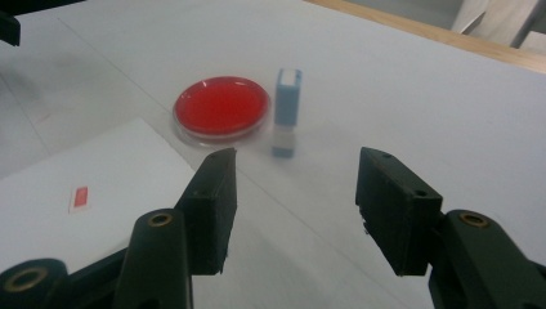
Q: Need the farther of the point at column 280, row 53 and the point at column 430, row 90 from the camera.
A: point at column 280, row 53
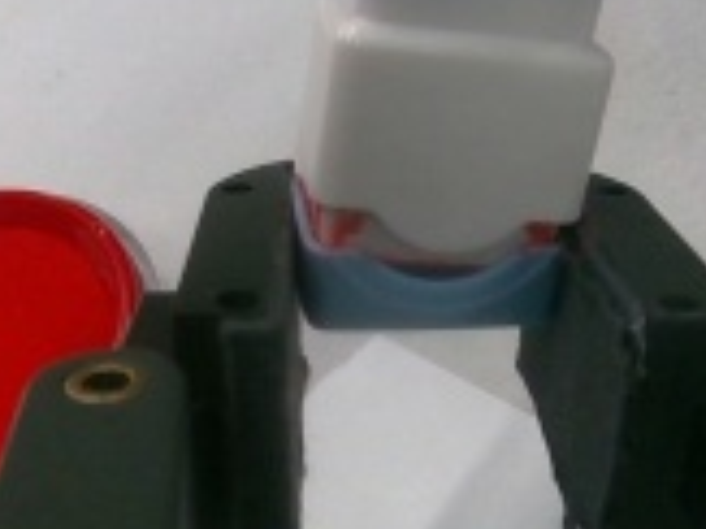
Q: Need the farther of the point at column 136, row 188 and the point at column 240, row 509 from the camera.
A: point at column 136, row 188
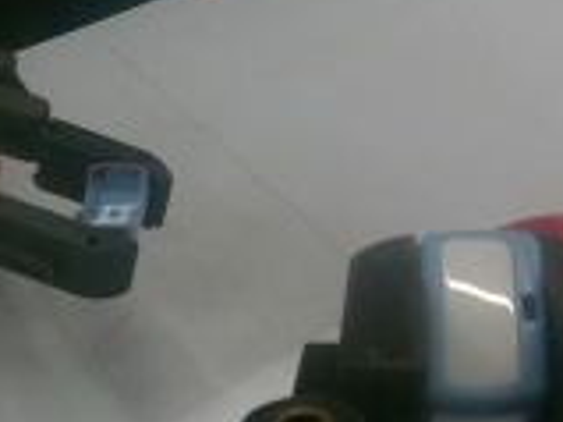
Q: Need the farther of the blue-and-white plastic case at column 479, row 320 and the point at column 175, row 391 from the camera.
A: point at column 175, row 391
